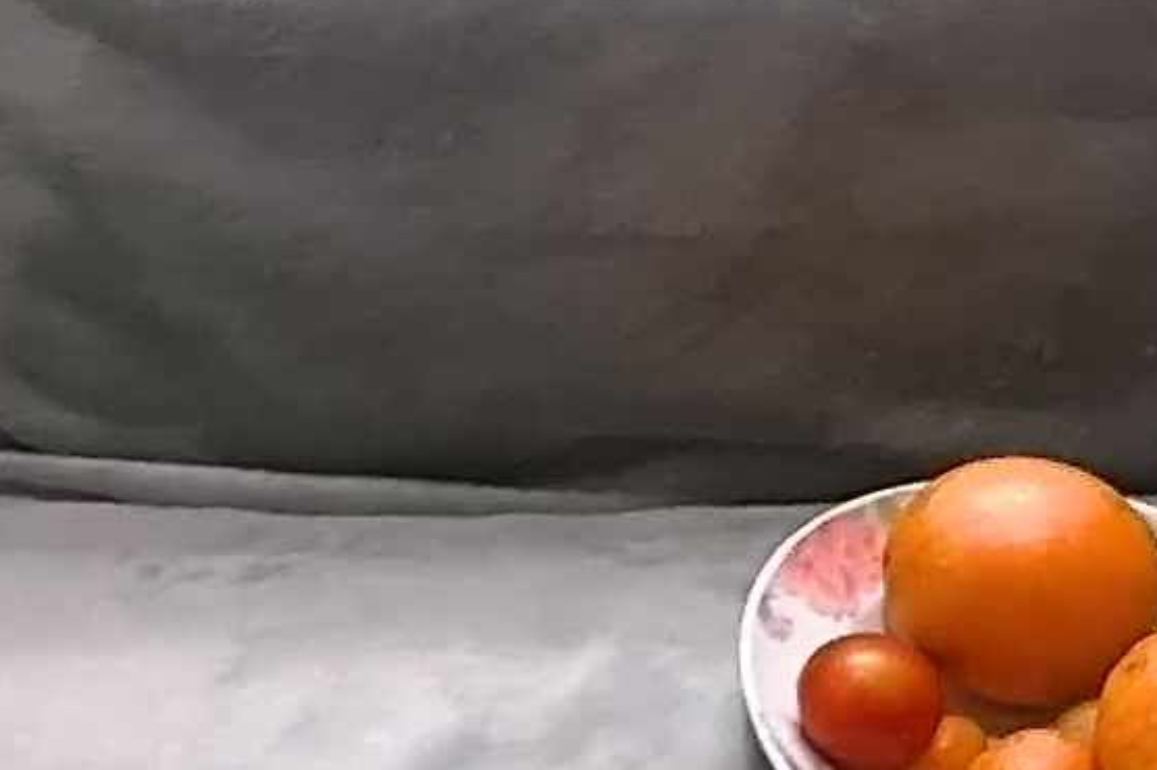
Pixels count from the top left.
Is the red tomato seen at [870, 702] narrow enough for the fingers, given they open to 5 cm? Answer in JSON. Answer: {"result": true}
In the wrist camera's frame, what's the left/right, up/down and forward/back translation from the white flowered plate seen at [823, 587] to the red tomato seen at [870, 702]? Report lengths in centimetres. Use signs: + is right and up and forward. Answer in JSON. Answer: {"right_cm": 0.5, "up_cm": -2.0, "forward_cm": -6.0}
